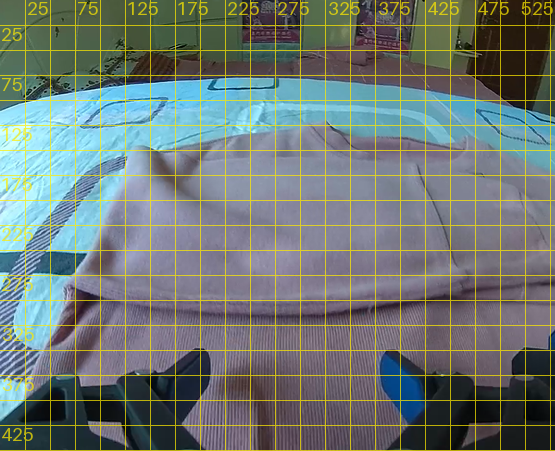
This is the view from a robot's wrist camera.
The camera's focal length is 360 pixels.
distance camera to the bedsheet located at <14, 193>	11.7in.
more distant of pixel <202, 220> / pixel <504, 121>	Pixel <504, 121>.
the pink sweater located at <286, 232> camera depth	9.3in.
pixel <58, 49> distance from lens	43.4in.
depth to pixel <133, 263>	8.4in.
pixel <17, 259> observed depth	8.8in.
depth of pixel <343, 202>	10.2in.
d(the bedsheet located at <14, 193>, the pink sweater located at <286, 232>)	11.2in.
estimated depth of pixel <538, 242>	8.7in.
